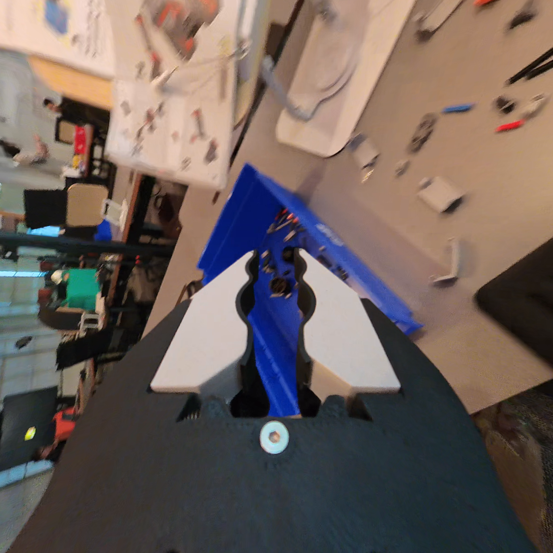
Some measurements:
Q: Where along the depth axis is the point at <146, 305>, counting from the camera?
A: about 2531 mm
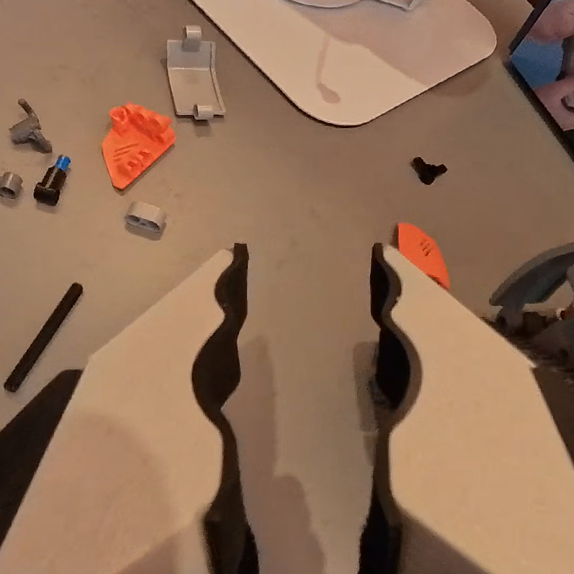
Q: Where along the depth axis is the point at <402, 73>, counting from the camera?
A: about 335 mm
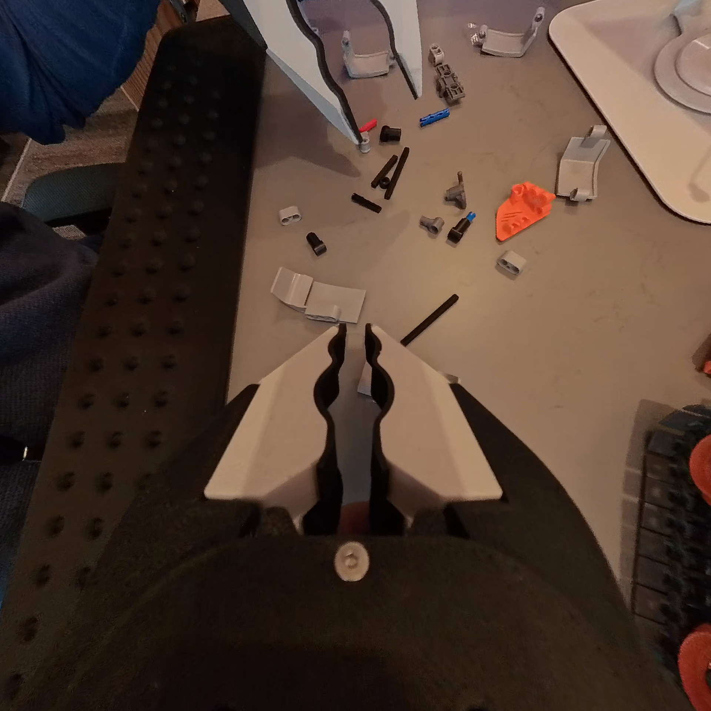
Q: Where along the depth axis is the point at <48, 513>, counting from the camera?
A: about 155 mm
